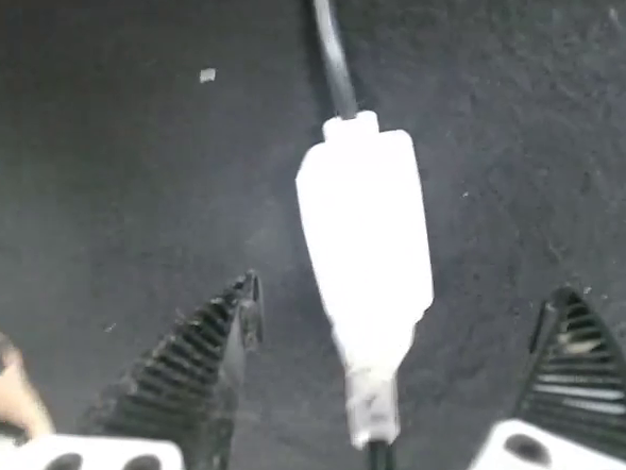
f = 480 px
the point at x=432, y=423 z distance from camera = 19 cm
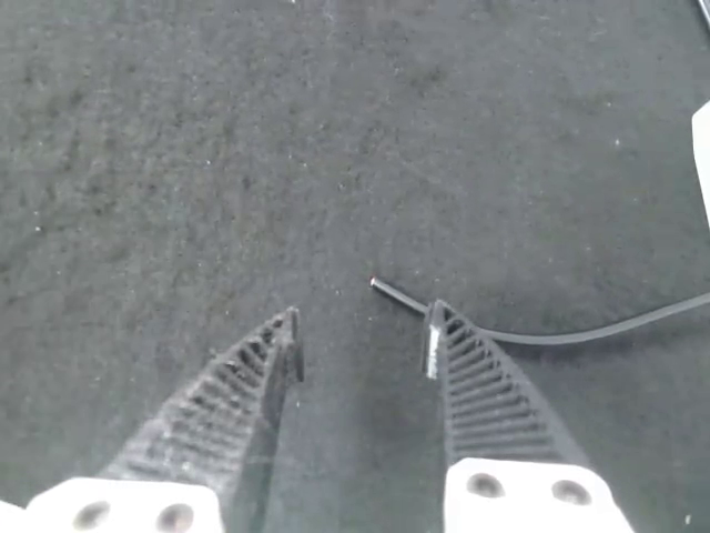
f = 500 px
the point at x=493, y=201 z distance from camera = 17 cm
